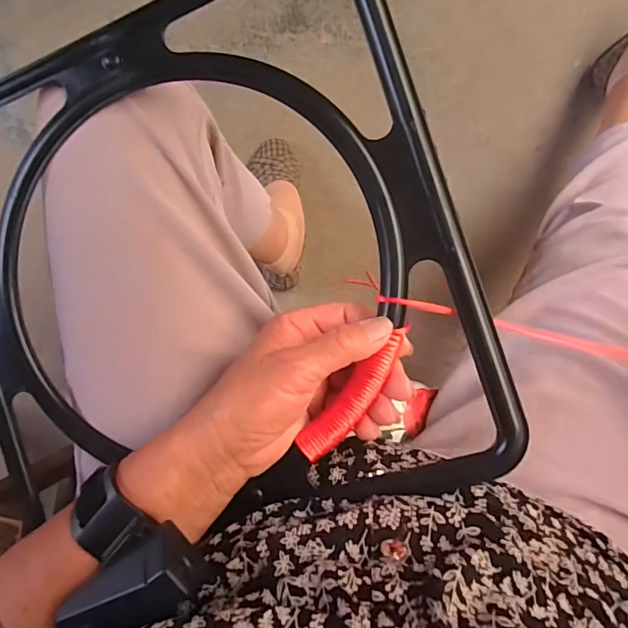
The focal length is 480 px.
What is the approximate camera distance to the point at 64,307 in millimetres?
322

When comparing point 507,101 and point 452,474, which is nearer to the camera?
point 452,474

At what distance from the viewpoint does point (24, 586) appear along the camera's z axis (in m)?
0.248

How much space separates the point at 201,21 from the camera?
864 mm

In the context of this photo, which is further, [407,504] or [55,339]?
[55,339]

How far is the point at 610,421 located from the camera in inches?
14.91

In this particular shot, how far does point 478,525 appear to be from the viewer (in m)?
0.260

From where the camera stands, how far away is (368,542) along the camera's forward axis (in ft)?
0.811

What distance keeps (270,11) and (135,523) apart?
891 mm

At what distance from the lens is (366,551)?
0.801 ft

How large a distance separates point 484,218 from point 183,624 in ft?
2.567

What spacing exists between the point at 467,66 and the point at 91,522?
2.979 feet

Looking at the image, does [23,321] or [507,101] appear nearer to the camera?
[23,321]

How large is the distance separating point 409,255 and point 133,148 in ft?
0.614

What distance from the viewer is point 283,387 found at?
25.5cm

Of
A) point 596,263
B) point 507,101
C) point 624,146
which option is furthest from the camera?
point 507,101

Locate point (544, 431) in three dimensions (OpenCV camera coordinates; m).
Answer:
(0.171, 0.087, 0.379)

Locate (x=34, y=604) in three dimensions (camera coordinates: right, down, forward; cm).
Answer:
(-14.9, 15.3, 24.6)

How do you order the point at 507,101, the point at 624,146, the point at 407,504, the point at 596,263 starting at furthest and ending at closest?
1. the point at 507,101
2. the point at 624,146
3. the point at 596,263
4. the point at 407,504

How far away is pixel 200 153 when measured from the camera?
355 millimetres

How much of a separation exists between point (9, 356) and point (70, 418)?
0.061 m

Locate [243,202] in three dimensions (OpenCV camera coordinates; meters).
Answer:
(-0.074, -0.115, 0.479)

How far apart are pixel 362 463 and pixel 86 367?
19.5 cm
